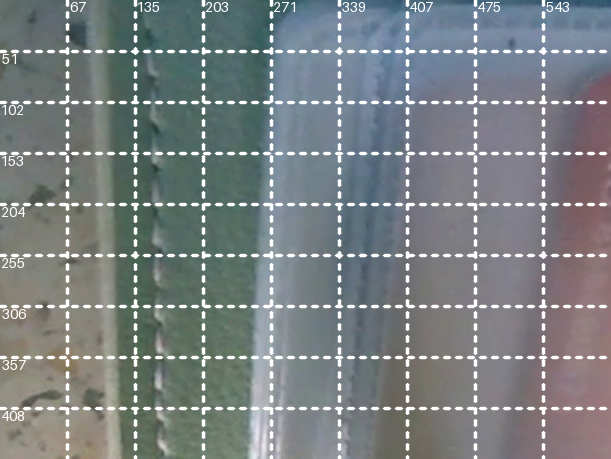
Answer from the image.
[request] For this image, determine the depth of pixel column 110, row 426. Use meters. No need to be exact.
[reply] 0.08 m
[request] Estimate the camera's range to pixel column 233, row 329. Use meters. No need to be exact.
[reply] 0.08 m
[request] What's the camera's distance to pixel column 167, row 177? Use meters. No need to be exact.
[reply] 0.07 m
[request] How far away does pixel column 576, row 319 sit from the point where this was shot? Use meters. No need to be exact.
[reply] 0.08 m
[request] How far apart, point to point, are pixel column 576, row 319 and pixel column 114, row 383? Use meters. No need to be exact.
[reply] 0.04 m
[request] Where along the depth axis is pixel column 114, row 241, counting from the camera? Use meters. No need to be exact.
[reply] 0.08 m
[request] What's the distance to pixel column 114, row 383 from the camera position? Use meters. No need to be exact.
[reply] 0.08 m
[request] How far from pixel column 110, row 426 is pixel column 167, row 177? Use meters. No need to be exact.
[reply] 0.02 m
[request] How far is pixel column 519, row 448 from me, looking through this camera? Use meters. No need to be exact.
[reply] 0.09 m
